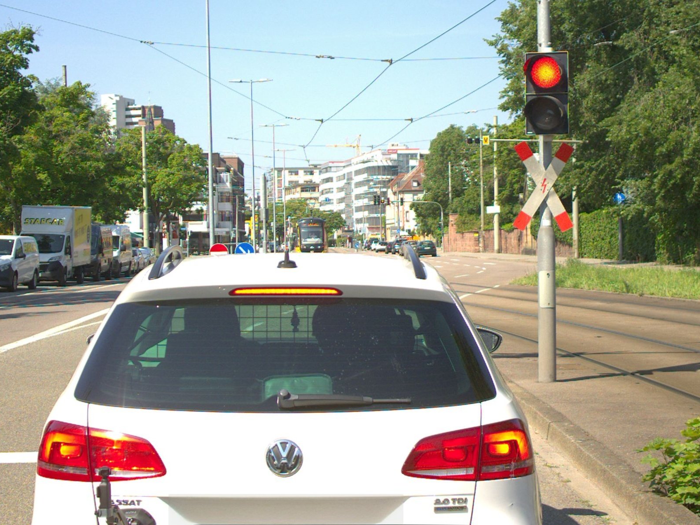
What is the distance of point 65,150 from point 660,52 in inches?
1036

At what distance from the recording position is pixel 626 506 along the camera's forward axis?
842 cm

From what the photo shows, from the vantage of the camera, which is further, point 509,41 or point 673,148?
point 509,41

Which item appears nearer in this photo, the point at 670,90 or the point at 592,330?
the point at 592,330

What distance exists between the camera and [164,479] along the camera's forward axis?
15.0 ft

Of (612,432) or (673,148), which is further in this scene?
(673,148)

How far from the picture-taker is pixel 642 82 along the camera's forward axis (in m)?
57.3

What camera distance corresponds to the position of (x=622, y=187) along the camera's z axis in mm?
59896

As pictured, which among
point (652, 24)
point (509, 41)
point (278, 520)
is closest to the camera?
point (278, 520)

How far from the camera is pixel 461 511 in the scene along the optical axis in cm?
448

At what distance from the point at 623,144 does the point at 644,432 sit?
152ft

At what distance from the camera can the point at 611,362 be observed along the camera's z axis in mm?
16255

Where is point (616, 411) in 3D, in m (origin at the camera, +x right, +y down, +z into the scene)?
(2.05, 1.14, 11.56)

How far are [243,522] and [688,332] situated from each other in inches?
676

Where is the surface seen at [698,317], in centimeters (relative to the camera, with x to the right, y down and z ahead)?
(567, 89, 2449)

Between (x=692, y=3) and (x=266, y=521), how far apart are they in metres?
53.6

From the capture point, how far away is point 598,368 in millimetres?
15520

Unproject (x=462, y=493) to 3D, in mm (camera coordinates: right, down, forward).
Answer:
(332, 680, 4448)

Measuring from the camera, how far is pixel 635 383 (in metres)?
13.8

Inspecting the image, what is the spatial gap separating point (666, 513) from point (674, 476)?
265 mm

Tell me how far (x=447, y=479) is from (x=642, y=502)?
12.7 feet

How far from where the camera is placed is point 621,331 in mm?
21656

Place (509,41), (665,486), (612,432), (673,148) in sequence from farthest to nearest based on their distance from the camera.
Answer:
1. (509,41)
2. (673,148)
3. (612,432)
4. (665,486)
